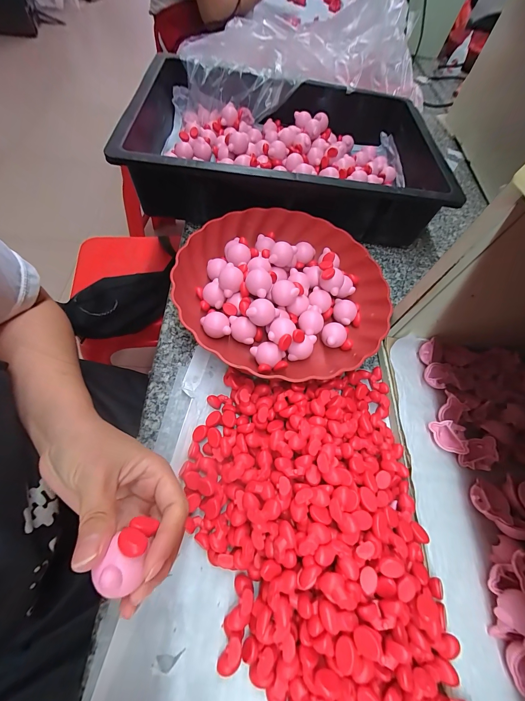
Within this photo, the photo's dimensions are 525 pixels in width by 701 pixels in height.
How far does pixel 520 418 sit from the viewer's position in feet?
0.953

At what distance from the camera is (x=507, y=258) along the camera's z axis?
222 millimetres

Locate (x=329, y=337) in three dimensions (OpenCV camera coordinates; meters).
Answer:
(0.076, -0.015, 0.317)

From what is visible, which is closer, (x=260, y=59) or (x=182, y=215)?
(x=182, y=215)

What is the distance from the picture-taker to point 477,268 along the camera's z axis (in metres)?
0.234

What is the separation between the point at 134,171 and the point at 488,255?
38.6 centimetres

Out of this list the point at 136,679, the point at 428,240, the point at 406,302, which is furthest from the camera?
the point at 428,240

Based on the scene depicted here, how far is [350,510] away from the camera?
0.696 feet

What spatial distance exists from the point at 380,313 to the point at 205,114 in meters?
0.489

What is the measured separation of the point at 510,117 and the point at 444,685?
905 millimetres

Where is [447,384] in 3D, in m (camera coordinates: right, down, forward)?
(0.204, 0.037, 0.309)

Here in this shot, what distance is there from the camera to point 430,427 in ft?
0.926

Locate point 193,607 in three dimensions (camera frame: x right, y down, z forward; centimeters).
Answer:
(-5.2, 19.4, 21.1)

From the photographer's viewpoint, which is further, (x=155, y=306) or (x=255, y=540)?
(x=155, y=306)

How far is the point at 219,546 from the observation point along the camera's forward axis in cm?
21.9

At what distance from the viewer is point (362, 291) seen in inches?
14.39

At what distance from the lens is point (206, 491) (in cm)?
22.7

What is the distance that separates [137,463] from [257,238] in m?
0.305

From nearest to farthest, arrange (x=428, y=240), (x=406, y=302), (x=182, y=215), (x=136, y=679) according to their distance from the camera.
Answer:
1. (x=136, y=679)
2. (x=406, y=302)
3. (x=182, y=215)
4. (x=428, y=240)

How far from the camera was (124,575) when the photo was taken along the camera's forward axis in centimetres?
13.9

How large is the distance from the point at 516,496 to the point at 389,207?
1.136 ft

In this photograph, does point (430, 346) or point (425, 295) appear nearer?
point (425, 295)

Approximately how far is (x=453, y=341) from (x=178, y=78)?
0.605 metres
